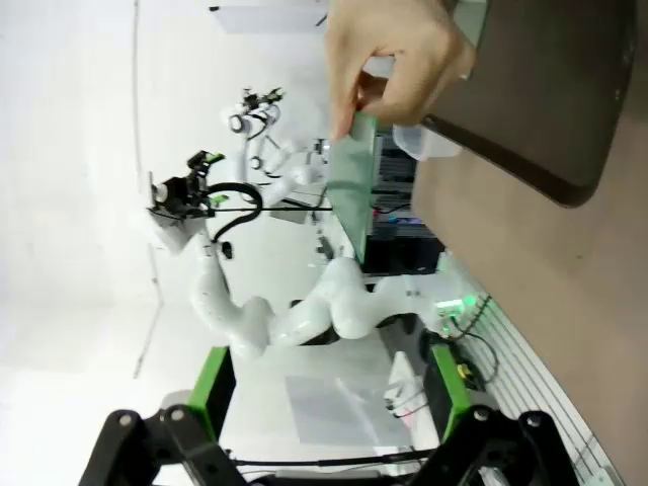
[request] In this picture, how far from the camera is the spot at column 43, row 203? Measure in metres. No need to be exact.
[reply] ~2.83 metres
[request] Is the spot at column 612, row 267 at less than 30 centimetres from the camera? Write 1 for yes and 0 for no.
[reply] 0
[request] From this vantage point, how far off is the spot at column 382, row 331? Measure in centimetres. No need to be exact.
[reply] ~375 centimetres
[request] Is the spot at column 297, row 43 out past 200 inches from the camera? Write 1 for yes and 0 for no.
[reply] 0
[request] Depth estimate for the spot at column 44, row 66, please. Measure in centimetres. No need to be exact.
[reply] ~222 centimetres
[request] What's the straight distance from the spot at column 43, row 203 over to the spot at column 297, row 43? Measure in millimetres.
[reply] ~2870 millimetres
